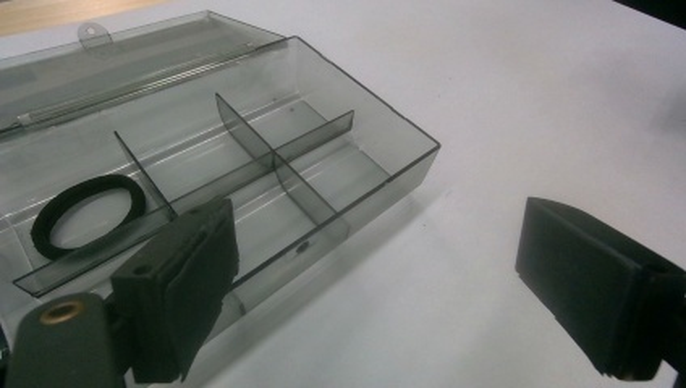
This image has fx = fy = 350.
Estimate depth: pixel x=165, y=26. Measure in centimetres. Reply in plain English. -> The z-distance from the camera to pixel x=165, y=26 is 28.5 centimeters.
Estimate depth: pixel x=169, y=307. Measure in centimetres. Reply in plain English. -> The z-distance from the camera to pixel x=169, y=307 is 6.0 centimeters.
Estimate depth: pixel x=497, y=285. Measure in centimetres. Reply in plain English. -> The z-distance from the camera to pixel x=497, y=285 is 18.7 centimeters.
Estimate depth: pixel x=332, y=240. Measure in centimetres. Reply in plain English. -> The z-distance from the camera to pixel x=332, y=240 is 16.5 centimeters.
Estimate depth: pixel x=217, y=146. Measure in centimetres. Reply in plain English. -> The z-distance from the camera to pixel x=217, y=146 is 21.7 centimeters.
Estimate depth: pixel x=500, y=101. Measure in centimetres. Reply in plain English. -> The z-distance from the camera to pixel x=500, y=101 is 28.9 centimeters.
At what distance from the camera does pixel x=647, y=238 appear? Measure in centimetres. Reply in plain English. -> From the lens, pixel x=647, y=238 is about 22.1 centimeters away.
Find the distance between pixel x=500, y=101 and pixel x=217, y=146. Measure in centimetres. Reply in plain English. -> The distance of pixel x=500, y=101 from pixel x=217, y=146 is about 22.5 centimeters.
